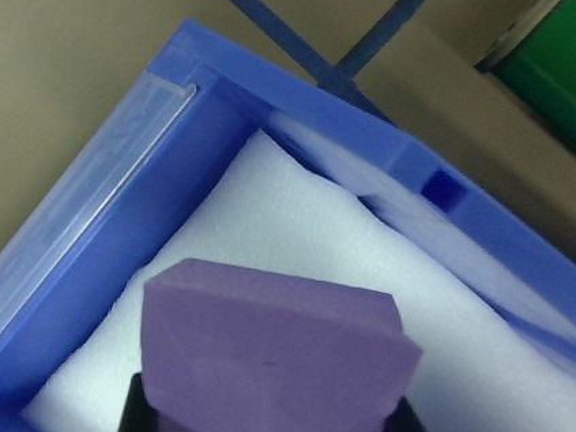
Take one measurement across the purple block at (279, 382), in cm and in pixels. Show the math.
Real size ≈ 5.2 cm
Endpoints: (145, 382), (407, 382)
Apparent size = 407 - 145 = 262 px
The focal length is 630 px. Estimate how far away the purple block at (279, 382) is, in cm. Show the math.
Depth = focal length * real size / apparent size = 630 * 5.2 / 262 = 12.5 cm
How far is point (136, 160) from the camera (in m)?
0.23
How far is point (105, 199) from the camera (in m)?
0.23
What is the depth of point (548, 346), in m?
0.23
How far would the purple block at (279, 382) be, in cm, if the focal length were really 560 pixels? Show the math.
Depth = focal length * real size / apparent size = 560 * 5.2 / 262 = 11.1 cm
